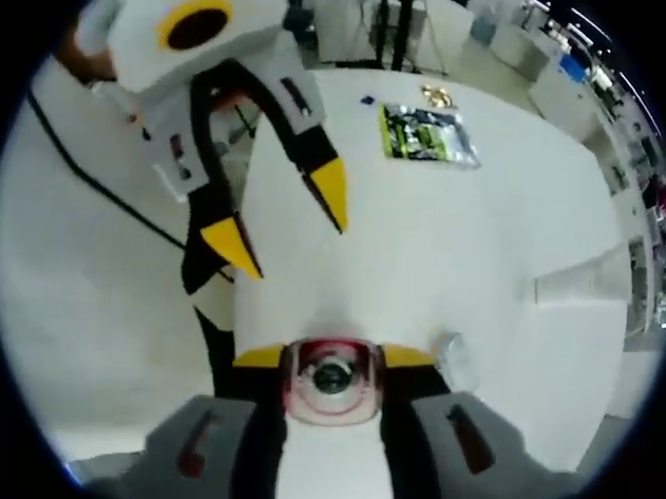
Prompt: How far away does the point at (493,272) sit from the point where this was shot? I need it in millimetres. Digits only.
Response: 241

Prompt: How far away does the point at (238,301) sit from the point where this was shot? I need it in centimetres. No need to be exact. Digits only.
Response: 25

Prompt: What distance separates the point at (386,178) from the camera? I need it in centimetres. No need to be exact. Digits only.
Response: 27

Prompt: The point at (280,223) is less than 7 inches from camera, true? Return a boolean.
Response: false

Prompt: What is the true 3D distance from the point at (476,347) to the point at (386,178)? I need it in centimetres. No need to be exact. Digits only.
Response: 25

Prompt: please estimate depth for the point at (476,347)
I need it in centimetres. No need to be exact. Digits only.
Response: 22

